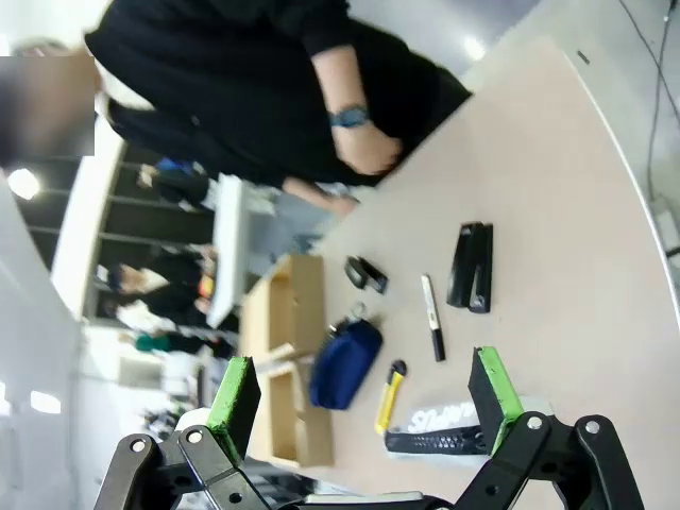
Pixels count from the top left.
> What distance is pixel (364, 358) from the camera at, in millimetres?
Looks like 682 mm.
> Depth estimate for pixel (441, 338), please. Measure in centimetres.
Depth: 55.0 cm.
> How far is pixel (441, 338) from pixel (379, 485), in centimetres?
Best guess: 31.2 cm.
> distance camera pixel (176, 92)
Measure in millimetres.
Around 673 mm.
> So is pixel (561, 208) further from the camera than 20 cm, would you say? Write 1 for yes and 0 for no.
1
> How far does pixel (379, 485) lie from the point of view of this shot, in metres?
About 0.626 m.
